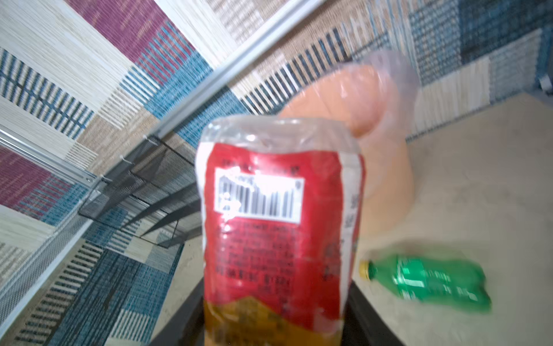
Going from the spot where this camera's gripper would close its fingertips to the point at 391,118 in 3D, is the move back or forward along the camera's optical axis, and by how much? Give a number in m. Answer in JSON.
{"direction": "forward", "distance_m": 0.151}

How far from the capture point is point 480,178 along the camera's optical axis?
35.3 centimetres

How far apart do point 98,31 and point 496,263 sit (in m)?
0.778

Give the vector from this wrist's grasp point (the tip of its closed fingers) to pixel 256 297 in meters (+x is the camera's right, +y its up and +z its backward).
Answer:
(-0.004, 0.015, 0.036)

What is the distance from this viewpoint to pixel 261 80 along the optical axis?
0.438 meters

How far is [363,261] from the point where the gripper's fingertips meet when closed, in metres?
0.321

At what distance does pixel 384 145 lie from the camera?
0.802 ft

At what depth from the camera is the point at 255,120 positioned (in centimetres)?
6.5

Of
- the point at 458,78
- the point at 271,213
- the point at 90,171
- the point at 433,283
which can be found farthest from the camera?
the point at 90,171

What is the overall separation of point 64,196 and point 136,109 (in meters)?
0.430

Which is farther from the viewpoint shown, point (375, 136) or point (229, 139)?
point (375, 136)

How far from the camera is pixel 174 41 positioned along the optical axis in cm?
38.8

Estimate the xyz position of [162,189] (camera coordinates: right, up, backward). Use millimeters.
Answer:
(-396, -60, -693)

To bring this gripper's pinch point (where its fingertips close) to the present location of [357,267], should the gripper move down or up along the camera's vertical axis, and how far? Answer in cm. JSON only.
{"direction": "down", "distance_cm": 13.1}

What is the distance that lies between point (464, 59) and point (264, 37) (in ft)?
1.279

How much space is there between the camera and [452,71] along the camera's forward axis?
39.2cm

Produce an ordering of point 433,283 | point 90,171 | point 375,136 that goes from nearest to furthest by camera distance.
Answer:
point 375,136 → point 433,283 → point 90,171

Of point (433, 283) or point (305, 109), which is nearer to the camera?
point (433, 283)

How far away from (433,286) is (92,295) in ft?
2.929

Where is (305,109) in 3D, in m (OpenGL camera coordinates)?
(0.070, 0.127, -0.427)

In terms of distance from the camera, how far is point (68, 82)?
455mm

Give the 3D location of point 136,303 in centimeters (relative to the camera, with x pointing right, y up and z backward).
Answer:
(-49.1, -44.4, -69.6)

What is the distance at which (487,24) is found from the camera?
0.340 meters

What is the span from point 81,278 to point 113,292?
0.338 feet

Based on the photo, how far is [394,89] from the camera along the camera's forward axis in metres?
0.262

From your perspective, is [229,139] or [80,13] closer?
[229,139]

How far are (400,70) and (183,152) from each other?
1.873ft
